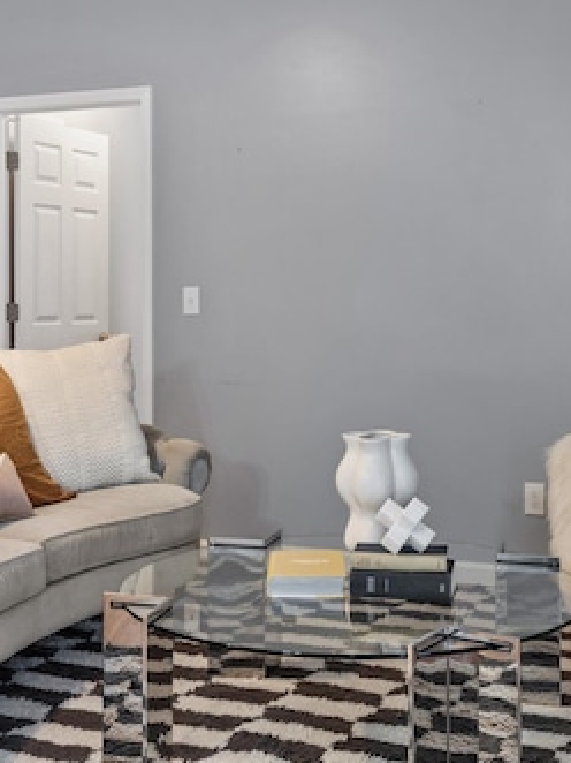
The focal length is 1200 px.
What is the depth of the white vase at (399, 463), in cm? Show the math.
Endpoints: (392, 430), (405, 503)
Actual size ≈ 19.2 cm
Size in pixels = sqrt((405 - 392)^2 + (503 - 430)^2) = 74 px
Distance from the camera = focal length * actual size / size in pixels = 1200 * 19.2 / 74 = 311.4 cm
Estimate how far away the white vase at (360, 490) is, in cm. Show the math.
Endpoints: (353, 430), (353, 549)
Actual size ≈ 30.1 cm
Size in pixels = 549 - 430 = 119 px
Distance from the camera = focal length * actual size / size in pixels = 1200 * 30.1 / 119 = 303.5 cm
